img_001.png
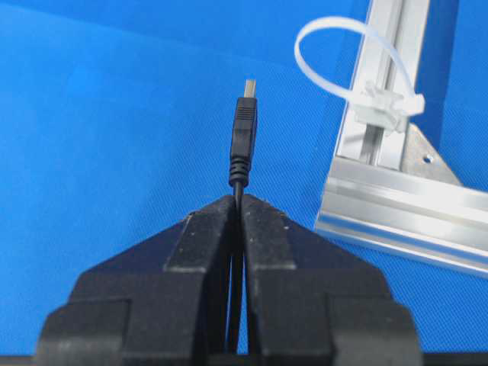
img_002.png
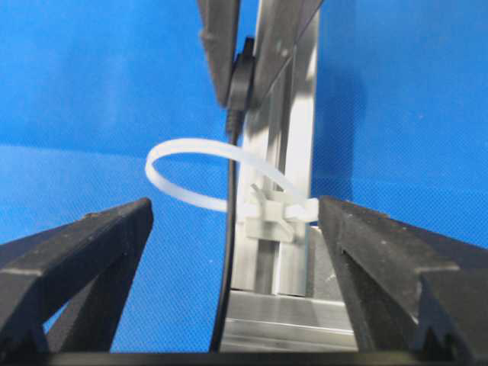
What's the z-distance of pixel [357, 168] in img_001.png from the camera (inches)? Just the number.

8.8

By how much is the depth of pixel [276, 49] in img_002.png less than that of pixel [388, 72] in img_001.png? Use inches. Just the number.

2.6

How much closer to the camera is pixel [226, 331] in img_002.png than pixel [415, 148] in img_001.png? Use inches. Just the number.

1.9

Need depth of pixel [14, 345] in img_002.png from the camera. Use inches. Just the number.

2.9

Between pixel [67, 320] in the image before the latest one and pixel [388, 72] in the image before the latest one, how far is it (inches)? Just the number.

8.5

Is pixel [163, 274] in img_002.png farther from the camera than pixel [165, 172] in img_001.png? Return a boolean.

False

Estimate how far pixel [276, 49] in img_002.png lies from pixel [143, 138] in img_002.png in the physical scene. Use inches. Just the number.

3.7

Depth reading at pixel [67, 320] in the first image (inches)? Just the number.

2.7

